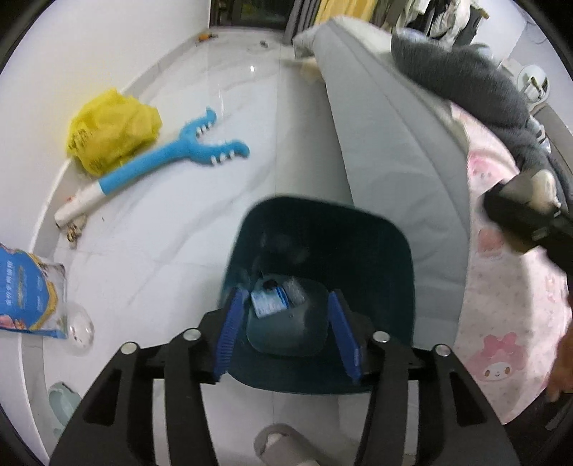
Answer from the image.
Query: Checking: how far is the spot at pixel (460,320) from my camera right now? (in cm)
Result: 15.5
Query: For this image, determine the depth of the bin at pixel (401,251). (in cm)
Result: 26.9
Query: Say the depth of the spot at pixel (316,234). (in cm)
Result: 33.9
